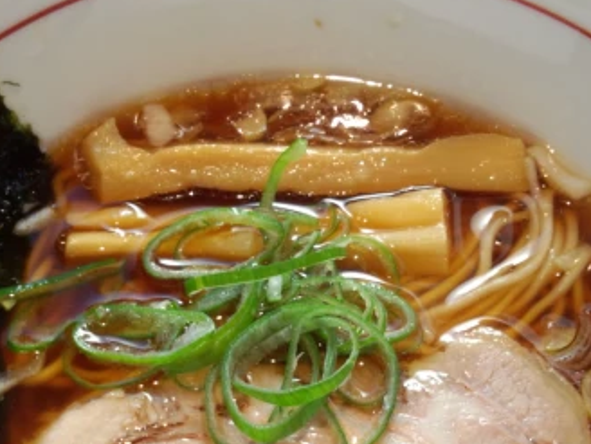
What's the distance to the bamboo shoot strip at (309,174) from the camera position? Roughly is fine.
Answer: 28 centimetres
What distance is point (272,331) from the camera at? Roughly is fine.
Answer: 26 centimetres
What is the depth value of point (143,141)? Roughly is fine.
Answer: 28 centimetres
For this image, determine the depth of point (579,280). Roughly is fine.
Answer: 28 centimetres
Distance of point (406,154) from the lens? Roughly is fine.
Answer: 28 centimetres
Using depth, how far is point (579,280) from the bamboo shoot strip at (309,174)? Roughly is fine.
Answer: 6 centimetres
Estimate, in the real 3D scene, the distance from point (406,154) to point (143,141). Roughly is fine.
Answer: 5 centimetres
